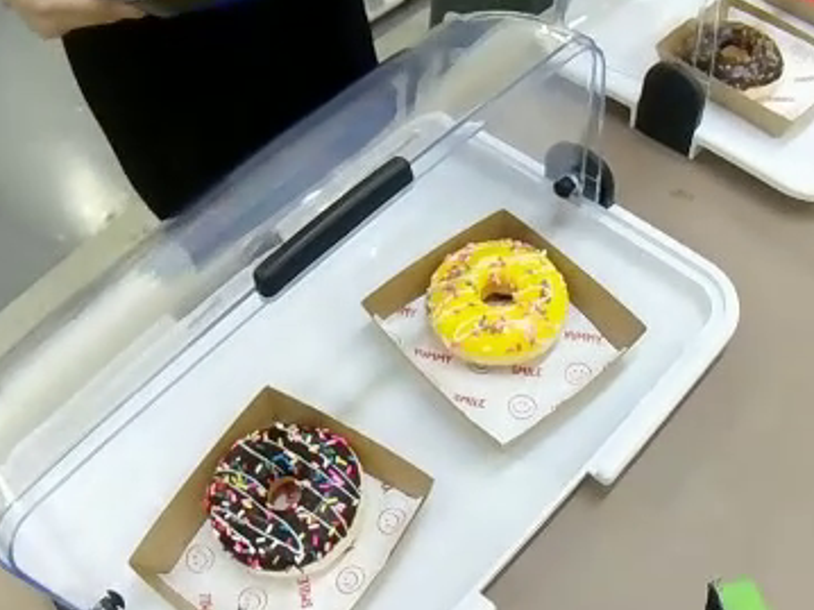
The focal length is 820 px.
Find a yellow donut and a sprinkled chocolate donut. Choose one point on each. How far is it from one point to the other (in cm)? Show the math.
Yellow donut: at (493, 298), depth ≈ 56.5 cm
Sprinkled chocolate donut: at (282, 502), depth ≈ 46.7 cm
Difference in the image plane ≈ 17.9 cm
Depth difference = 56.5 - 46.7 = 9.8 cm
Total distance = sqrt(difference in the image plane^2 + depth difference^2) = sqrt(17.9^2 + 9.8^2) = 20.4 cm
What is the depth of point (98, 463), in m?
0.518
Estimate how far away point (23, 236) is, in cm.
184.3
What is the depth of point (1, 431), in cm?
34.0
